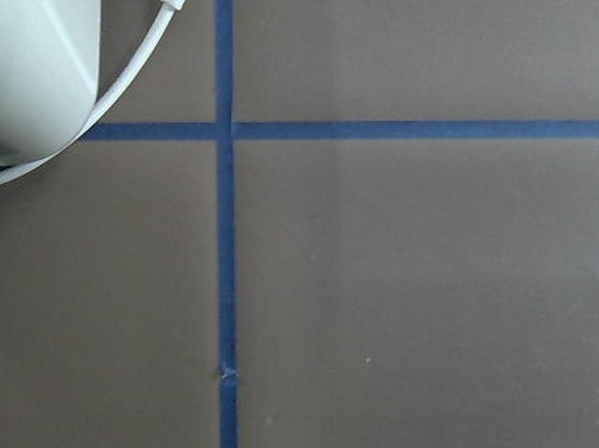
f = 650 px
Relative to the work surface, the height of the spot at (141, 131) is 0 inches.
